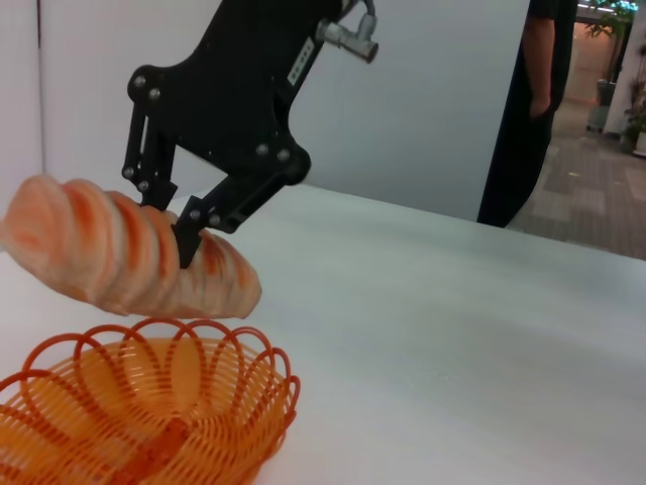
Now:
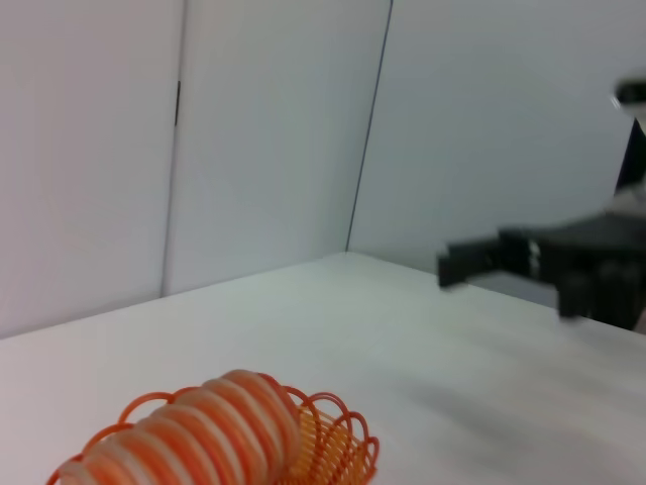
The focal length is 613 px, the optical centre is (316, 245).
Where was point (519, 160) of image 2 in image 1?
[427, 71]
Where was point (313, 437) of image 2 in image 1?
[235, 370]
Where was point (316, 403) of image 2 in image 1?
[239, 337]
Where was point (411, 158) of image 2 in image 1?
[320, 74]
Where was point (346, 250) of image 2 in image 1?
hidden
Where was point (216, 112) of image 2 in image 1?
[103, 32]
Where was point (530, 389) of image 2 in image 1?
[444, 300]
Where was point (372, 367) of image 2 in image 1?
[293, 293]
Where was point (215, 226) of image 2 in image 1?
[116, 159]
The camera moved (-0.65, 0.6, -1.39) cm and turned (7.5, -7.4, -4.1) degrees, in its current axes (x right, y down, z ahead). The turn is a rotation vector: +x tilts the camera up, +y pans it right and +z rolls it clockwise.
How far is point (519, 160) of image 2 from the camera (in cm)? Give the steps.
Same point in image 1: (427, 71)
Lens distortion: small
With the camera's turn undone = (427, 71) rotated by (-7.5, 7.4, 4.1) degrees = (516, 162)
Disparity in x = 516 - 519 = -3 px, too small to triangulate
Depth ≈ 92.3 cm
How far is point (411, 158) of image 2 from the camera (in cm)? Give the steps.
Same point in image 1: (320, 74)
Lens distortion: small
With the camera's turn undone = (320, 74) rotated by (-7.5, 7.4, 4.1) degrees = (408, 160)
Disparity in x = 408 - 411 = -3 px, too small to triangulate
Depth ≈ 98.1 cm
